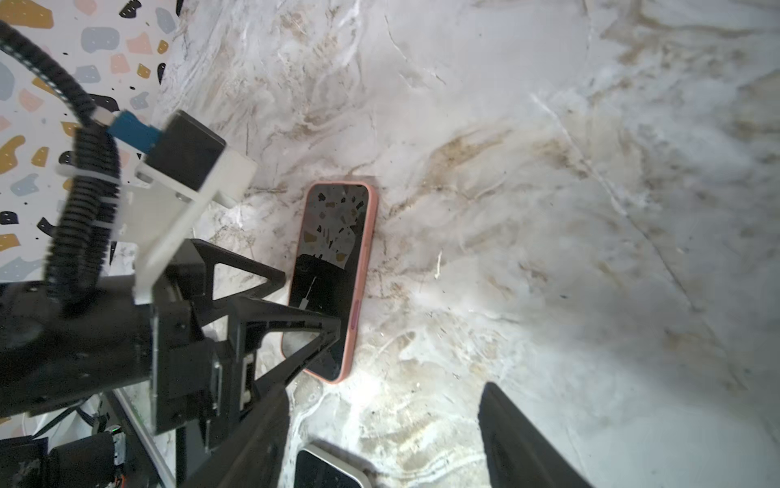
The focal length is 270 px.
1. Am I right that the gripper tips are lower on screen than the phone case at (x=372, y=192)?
yes
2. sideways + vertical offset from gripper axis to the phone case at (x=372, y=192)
left by 8 mm and up by 22 mm
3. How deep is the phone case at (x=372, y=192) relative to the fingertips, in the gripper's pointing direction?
151 mm
